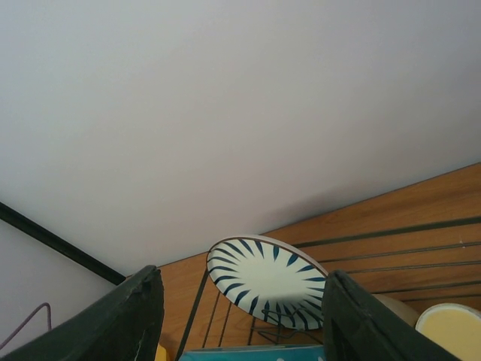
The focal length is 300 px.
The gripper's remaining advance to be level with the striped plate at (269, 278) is 24 cm.
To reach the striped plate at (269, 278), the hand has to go right.
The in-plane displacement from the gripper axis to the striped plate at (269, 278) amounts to 4 cm to the right and 25 cm down.
